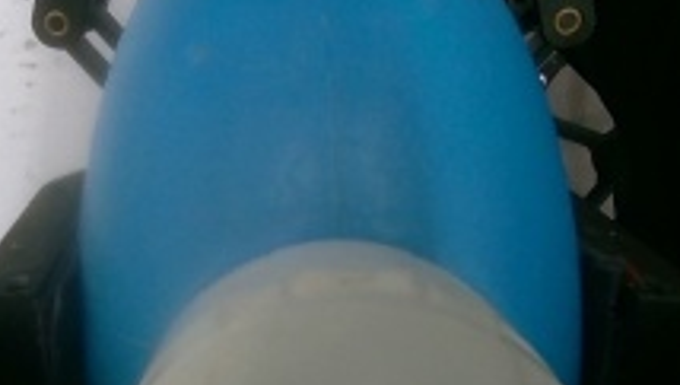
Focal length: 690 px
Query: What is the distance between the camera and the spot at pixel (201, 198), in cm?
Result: approximately 6.4 cm
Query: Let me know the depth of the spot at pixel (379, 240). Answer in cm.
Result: approximately 6.6 cm
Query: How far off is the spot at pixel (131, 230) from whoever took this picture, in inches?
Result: approximately 2.6 in
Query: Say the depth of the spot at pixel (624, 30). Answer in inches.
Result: approximately 17.5 in
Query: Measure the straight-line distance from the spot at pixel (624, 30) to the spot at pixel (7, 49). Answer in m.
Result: approximately 0.356 m
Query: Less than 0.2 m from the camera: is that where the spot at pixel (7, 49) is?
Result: no
